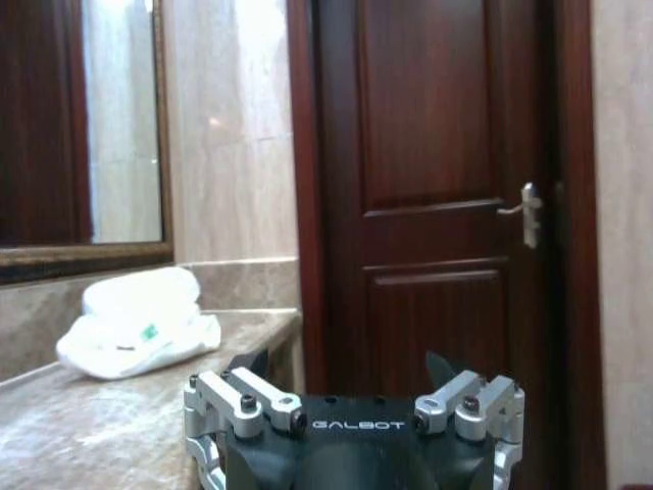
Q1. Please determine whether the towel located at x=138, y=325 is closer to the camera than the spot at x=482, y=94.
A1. yes

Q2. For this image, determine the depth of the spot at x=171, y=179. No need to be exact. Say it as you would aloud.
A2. one hundred seven centimetres

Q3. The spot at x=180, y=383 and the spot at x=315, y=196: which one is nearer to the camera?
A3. the spot at x=180, y=383

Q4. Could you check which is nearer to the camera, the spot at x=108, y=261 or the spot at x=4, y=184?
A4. the spot at x=108, y=261

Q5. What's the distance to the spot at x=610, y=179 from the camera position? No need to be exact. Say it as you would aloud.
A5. eighty-seven centimetres

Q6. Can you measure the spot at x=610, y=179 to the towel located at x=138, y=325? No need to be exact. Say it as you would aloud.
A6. one hundred sixteen centimetres

